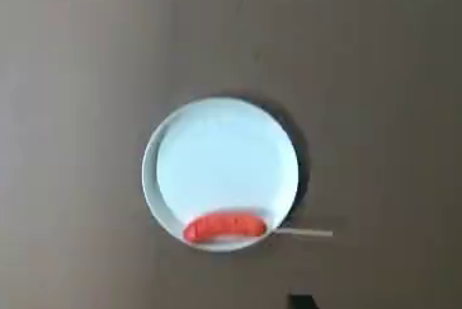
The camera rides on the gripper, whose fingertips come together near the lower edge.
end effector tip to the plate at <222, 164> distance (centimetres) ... 44.1
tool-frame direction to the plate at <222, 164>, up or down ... down
